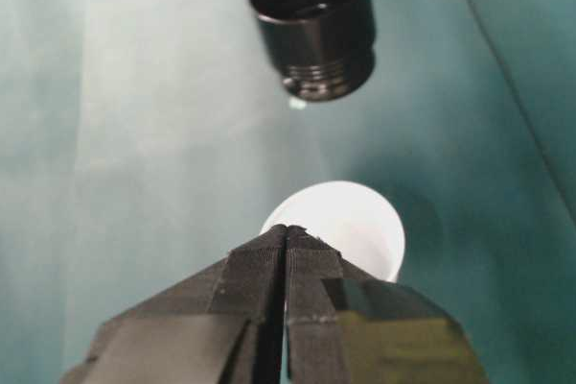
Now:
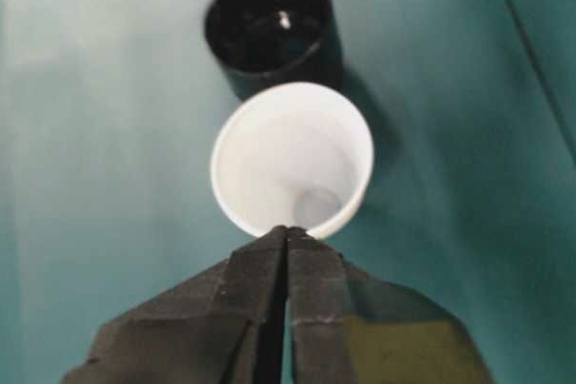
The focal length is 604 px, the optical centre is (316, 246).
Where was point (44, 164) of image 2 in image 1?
[98, 252]
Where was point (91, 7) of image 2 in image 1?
[157, 122]
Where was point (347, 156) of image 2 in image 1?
[378, 248]
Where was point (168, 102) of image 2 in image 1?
[216, 202]
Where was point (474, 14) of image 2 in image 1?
[497, 137]
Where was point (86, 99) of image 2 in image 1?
[143, 197]
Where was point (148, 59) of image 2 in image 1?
[202, 165]
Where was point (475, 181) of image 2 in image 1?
[499, 281]
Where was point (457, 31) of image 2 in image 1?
[482, 150]
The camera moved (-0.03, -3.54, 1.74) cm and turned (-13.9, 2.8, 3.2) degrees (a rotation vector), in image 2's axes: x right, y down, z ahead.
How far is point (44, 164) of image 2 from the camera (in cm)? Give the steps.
Same point in image 1: (98, 252)
Lens distortion: small
With the camera's turn undone = (98, 252) rotated by (13.9, -2.8, -3.2) degrees = (54, 115)
Shift in y = 115 - 164 = -49 px
Pixels from centre = 115 - 246 = -131 px
Depth = (focal length * move down - pixels from centre * move ahead) / shift = (604 * (-3.54) - (-131) * 1.74) / (-49) = (-2138.16 - (-227.94)) / (-49) = -1910.22 / (-49) = 39.0 cm
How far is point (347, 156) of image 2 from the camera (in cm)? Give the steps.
Same point in image 1: (378, 248)
Lens distortion: small
With the camera's turn undone = (378, 248) rotated by (13.9, -2.8, -3.2) degrees = (345, 96)
Shift in y = 96 - 156 = -60 px
Pixels from centre = 96 - 246 = -150 px
Depth = (focal length * move down - pixels from centre * move ahead) / shift = (604 * (-3.54) - (-150) * 1.74) / (-60) = (-2138.16 - (-261)) / (-60) = -1877.16 / (-60) = 31.3 cm
